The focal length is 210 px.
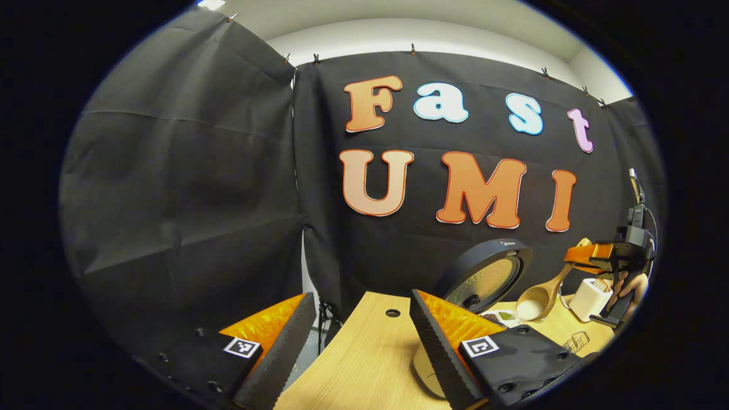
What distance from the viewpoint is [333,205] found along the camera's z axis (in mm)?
984

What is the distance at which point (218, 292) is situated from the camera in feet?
1.535

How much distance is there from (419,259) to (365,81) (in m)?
0.968

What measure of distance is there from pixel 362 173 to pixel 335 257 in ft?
1.741

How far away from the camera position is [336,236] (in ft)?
3.359

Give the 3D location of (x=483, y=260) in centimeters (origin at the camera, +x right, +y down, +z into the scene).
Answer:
(19.1, 10.1, 27.4)

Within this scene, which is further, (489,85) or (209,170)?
(489,85)

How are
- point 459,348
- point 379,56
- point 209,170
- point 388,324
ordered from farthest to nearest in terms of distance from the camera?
point 379,56 → point 388,324 → point 209,170 → point 459,348

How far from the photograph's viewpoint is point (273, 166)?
0.800 m

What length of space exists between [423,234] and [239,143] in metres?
0.821

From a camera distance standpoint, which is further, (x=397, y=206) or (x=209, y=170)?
(x=397, y=206)

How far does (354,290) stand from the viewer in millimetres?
1044

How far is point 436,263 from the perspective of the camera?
31.44 inches

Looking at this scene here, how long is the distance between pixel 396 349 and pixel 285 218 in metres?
0.732

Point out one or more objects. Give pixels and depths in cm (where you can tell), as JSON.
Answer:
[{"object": "wooden spoon", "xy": [534, 300]}, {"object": "rice cooker", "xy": [483, 275], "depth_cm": 32.6}]

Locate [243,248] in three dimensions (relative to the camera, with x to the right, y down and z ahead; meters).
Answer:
(-0.423, 0.170, 0.601)

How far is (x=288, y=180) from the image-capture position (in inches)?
36.01

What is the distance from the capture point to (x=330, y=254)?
1037mm
